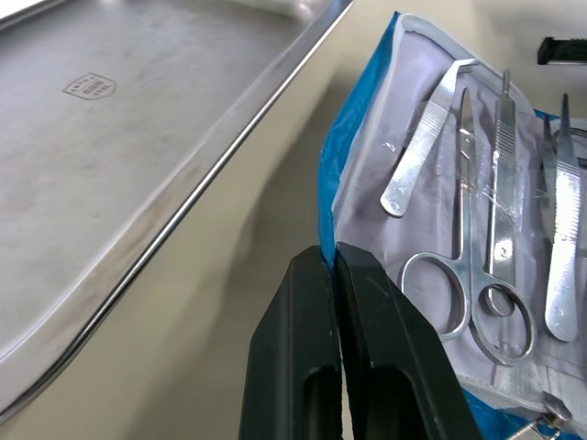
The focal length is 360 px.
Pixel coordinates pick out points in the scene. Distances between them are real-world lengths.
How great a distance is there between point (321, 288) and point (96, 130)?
0.137m

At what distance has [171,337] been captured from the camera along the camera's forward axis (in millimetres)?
105

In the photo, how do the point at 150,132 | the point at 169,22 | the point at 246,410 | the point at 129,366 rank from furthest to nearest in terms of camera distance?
the point at 169,22 > the point at 150,132 > the point at 129,366 > the point at 246,410

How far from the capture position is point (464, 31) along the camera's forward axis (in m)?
0.239

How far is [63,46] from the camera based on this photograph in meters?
0.205

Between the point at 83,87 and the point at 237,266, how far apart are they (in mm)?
135

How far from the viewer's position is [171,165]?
0.479 feet

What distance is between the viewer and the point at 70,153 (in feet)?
0.491

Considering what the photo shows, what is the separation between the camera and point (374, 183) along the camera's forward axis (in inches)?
4.76

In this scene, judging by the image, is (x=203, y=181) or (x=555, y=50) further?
(x=555, y=50)

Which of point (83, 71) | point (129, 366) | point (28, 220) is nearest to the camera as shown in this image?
point (129, 366)

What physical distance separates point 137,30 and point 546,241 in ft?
0.789

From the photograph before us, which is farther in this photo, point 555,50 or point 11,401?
point 555,50

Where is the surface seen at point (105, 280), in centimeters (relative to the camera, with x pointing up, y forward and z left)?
(-1.5, 8.9, 4.7)

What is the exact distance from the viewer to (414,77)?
0.482 ft

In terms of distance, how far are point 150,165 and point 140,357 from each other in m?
0.077

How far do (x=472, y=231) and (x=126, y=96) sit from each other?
0.165 metres

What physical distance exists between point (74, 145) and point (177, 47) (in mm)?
90

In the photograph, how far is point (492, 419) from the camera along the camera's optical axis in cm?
9.0

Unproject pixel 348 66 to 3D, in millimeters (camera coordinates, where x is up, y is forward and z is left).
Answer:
(86, 200, -30)

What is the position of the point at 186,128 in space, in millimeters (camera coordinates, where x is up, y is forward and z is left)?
(41, 161, 48)

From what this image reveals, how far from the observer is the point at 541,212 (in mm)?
134

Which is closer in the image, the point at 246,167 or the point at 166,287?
the point at 166,287
